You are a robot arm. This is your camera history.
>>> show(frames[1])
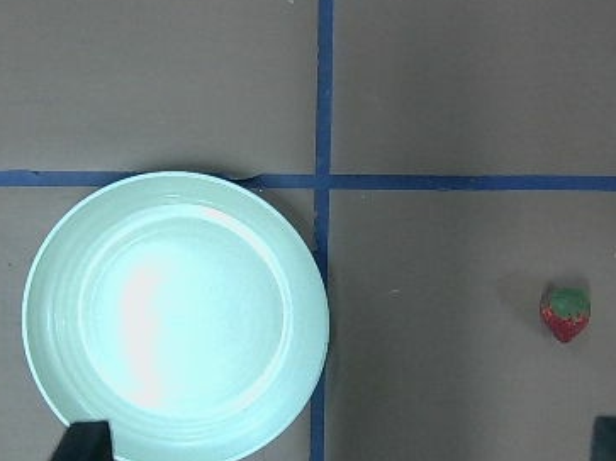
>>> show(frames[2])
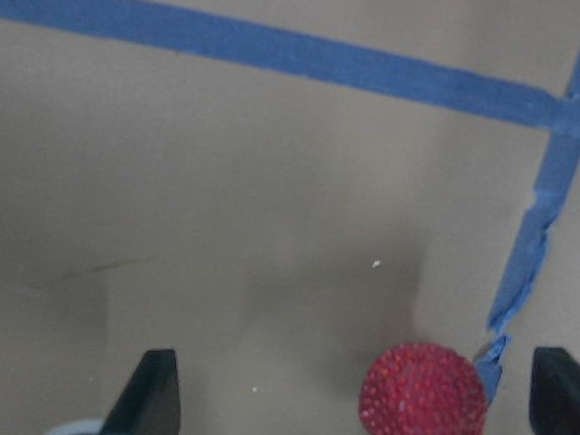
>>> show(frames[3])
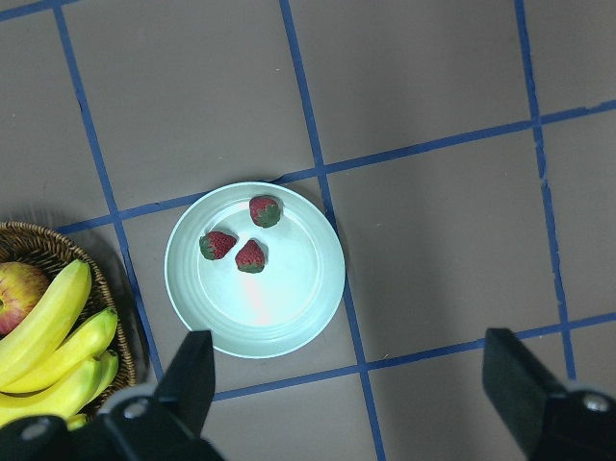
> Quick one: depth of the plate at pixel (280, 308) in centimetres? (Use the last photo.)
51.4 cm.
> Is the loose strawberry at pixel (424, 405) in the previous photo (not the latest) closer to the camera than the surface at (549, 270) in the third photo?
Yes.
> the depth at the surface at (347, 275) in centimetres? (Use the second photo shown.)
15.6 cm.
